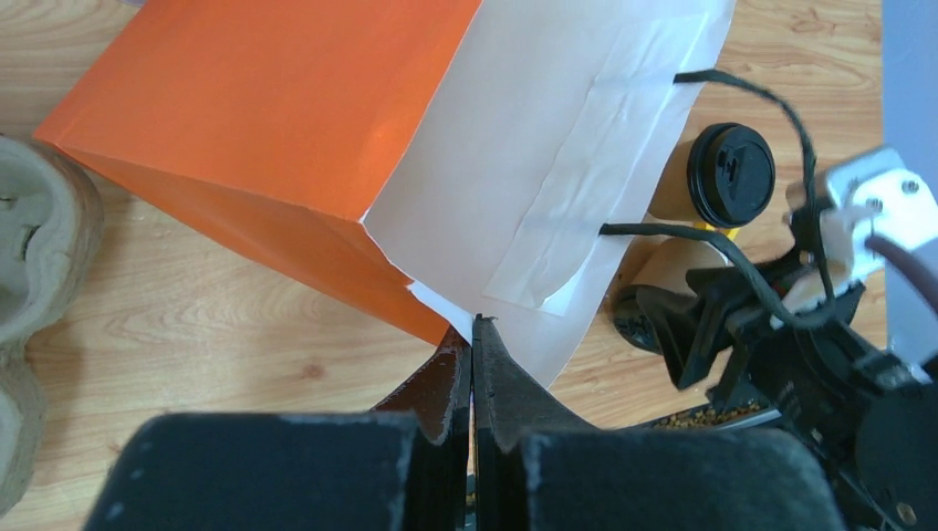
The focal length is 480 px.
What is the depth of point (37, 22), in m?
0.29
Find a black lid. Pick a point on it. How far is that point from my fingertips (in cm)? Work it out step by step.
Where the fingertips would meet: pixel (473, 326), depth ~ 14.9 cm
Black lid: pixel (731, 165), depth ~ 39.5 cm
Ahead = object depth - fingertip depth = 39.5 - 14.9 = 24.6 cm
Right of the fingertips ~ 21.2 cm
Down from the fingertips ~ -10.5 cm
Straight-line distance = sqrt(ahead**2 + right**2 + down**2) = sqrt(24.6**2 + 21.2**2 + (-10.5)**2) = 34.1 cm
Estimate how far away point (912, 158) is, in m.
0.65
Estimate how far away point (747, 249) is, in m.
0.54
